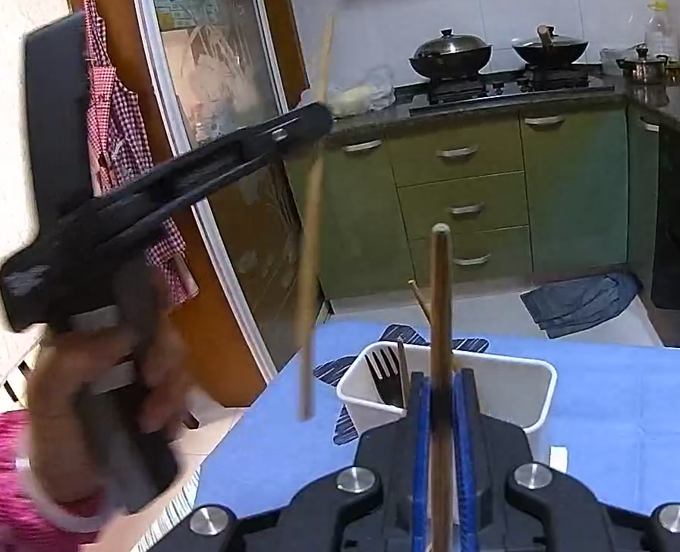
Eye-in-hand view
**Say the depth of point (204,105). Report lengths in m.**
1.29 m

**Say the depth of point (273,258). Report lengths in m.**
1.63 m

**Say the depth of point (158,183). Report lengths in m.**
0.15 m

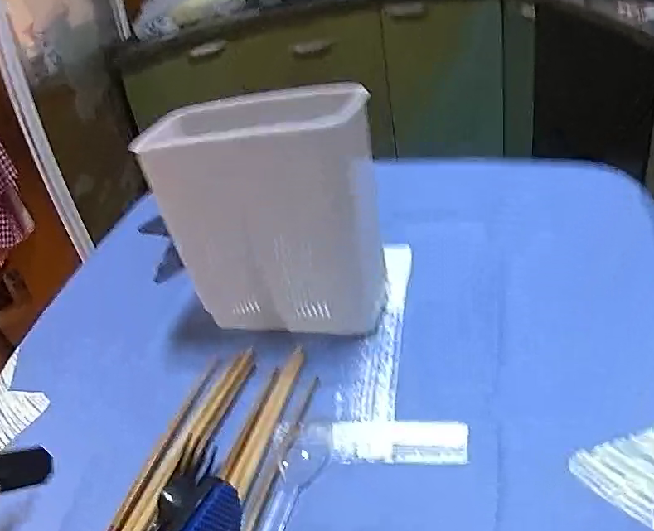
**Say the depth of point (357,404). Report lengths in m.**
0.30 m

**Say the depth of point (411,47). Report lengths in m.**
1.56 m

**Say the depth of point (88,165). Report lengths in m.**
1.35 m

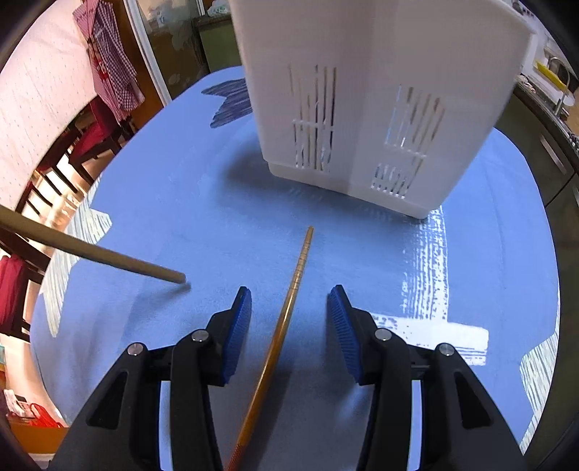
**Say the depth of point (242,212). Report lengths in m.**
0.16 m

**Say the depth of point (465,304). Report lengths in m.**
0.11 m

**Say the depth of point (215,230). Report lengths in m.**
0.15 m

